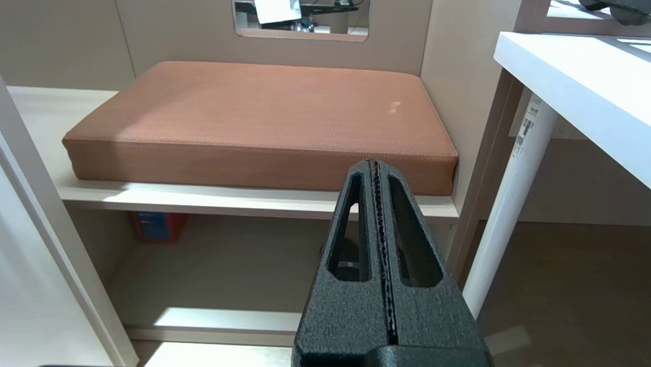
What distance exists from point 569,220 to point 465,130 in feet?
3.14

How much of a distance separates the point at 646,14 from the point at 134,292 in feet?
3.36

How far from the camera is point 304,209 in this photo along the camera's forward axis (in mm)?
611

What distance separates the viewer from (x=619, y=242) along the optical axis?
1134 mm

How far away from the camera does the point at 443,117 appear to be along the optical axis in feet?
2.36

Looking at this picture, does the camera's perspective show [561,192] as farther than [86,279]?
Yes

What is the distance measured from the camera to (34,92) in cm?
96.3

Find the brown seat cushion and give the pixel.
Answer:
[268, 116]

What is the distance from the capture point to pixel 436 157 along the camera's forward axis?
0.61 meters

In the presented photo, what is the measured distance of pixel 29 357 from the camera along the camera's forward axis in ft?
2.29

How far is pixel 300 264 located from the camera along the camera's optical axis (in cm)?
94.9

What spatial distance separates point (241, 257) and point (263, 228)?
0.12 meters

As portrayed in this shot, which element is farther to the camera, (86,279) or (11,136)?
(86,279)

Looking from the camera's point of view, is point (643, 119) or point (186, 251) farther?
point (186, 251)

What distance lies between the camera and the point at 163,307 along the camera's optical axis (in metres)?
0.84

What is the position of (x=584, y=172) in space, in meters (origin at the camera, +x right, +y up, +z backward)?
(0.842, 0.034, -1.150)

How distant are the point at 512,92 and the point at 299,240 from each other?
67.9 centimetres

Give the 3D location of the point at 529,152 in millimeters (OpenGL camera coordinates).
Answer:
(257, 39, -449)
